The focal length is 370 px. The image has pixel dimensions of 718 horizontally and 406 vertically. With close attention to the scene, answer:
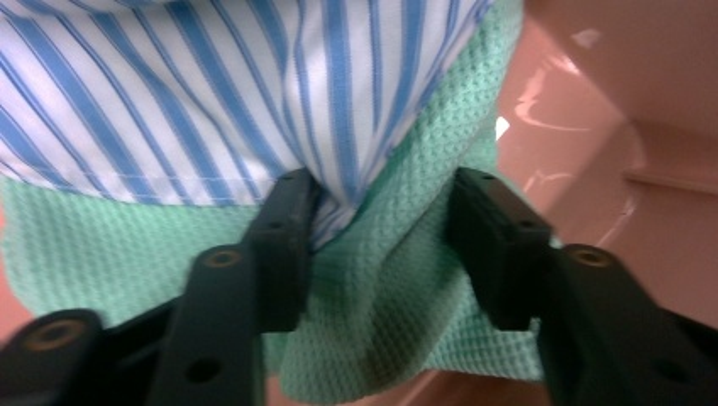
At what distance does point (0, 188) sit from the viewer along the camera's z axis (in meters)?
0.090

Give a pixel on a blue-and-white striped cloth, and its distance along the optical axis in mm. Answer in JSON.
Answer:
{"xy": [212, 83], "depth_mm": 87}

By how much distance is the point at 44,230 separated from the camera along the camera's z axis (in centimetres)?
9.1

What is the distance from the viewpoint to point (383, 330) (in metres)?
0.090

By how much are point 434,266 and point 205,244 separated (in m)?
0.060

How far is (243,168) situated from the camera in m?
0.095

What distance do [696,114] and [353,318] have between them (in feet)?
0.333

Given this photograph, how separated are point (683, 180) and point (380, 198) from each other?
8.9 cm

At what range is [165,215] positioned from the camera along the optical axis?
3.83 inches

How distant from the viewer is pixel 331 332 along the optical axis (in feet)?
0.288

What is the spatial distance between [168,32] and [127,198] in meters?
0.043

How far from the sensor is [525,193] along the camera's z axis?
115mm

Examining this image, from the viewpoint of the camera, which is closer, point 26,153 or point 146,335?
point 146,335

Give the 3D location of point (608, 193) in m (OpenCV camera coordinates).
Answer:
(0.080, -0.003, 0.118)

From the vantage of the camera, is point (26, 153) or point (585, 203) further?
point (585, 203)

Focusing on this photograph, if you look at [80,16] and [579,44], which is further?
[579,44]

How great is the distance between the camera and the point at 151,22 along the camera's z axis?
0.266 feet

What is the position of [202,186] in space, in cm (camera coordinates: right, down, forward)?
(-4.1, -0.4, 9.5)
